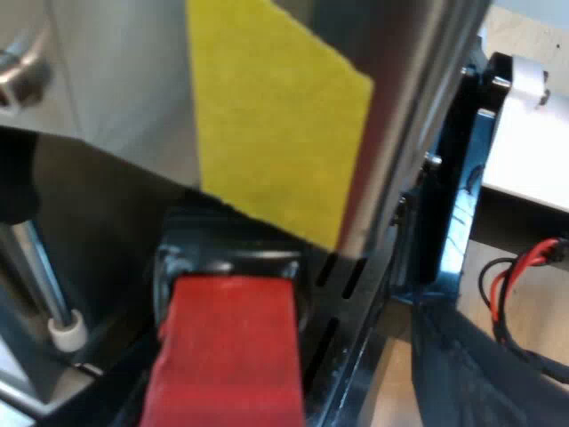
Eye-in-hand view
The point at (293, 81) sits 72 millimeters from the camera.
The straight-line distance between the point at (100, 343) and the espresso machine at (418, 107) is 218 millimeters.
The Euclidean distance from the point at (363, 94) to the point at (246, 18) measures 18 millimeters.
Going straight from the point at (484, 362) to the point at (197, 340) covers 46 millimeters.
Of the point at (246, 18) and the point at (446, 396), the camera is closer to the point at (246, 18).
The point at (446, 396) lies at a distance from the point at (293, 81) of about 62 millimeters.
